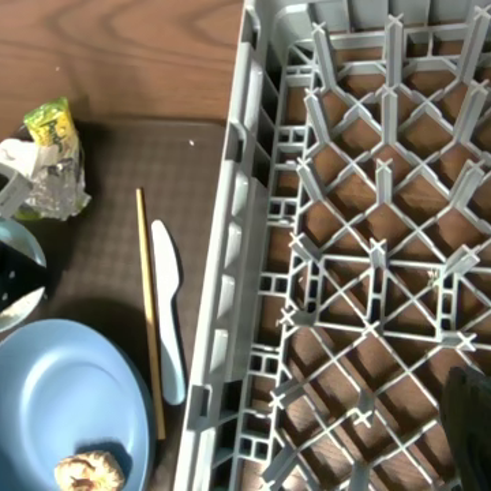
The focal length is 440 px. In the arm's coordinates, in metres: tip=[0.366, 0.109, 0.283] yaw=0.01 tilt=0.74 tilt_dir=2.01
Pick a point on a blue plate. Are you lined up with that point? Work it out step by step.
Blue plate: pixel (67, 394)
Going straight down, the gripper lands at: (343, 364)
Error right in the image ~ -0.265 m
Error up in the image ~ -0.035 m
Image right, in the arm's axes = (cos(yaw), sin(yaw)) = (cos(0.01), sin(0.01)) = (1.000, 0.010)
Image up, in the arm's axes = (-sin(yaw), cos(yaw)) = (-0.010, 1.000)
Move = error right * image right + error up * image up = -0.265 * (1.000, 0.010) + (-0.035) * (-0.010, 1.000) = (-0.265, -0.038) m
New position = tip + move = (0.366, 0.109) + (-0.265, -0.038) = (0.101, 0.071) m
Distance to move = sqrt((-0.265)**2 + (-0.038)**2) = 0.268 m
Lined up (within 0.02 m)? 0.268 >= 0.02, so no
